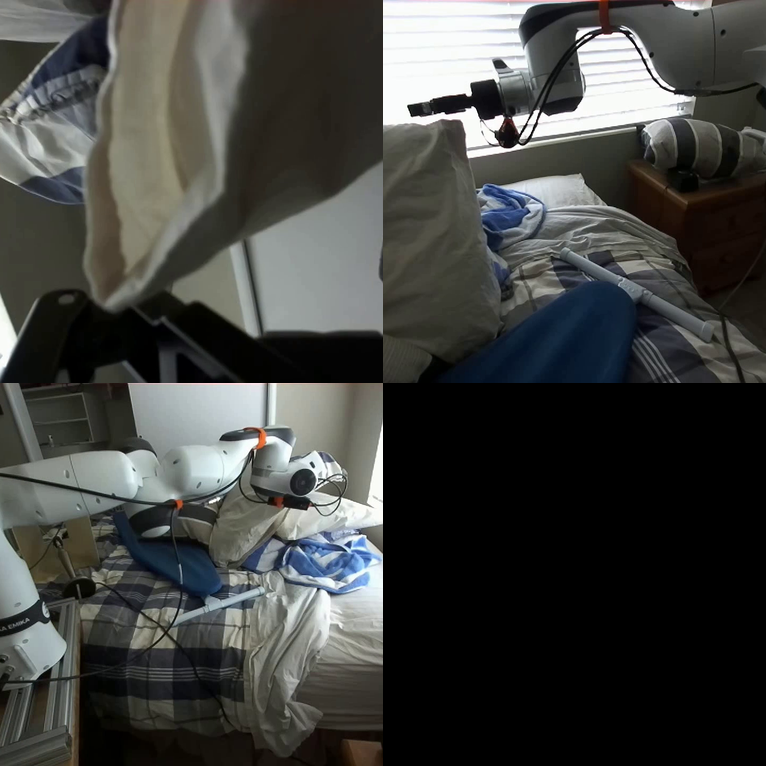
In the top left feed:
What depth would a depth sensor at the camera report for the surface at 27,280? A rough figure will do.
Approx. 87cm.
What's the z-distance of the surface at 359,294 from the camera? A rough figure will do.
Approx. 76cm.
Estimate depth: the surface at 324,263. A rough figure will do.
Approx. 77cm.
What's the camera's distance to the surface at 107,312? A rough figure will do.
Approx. 11cm.
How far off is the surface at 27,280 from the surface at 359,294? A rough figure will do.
Approx. 70cm.
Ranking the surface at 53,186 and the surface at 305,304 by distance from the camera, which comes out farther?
The surface at 305,304.
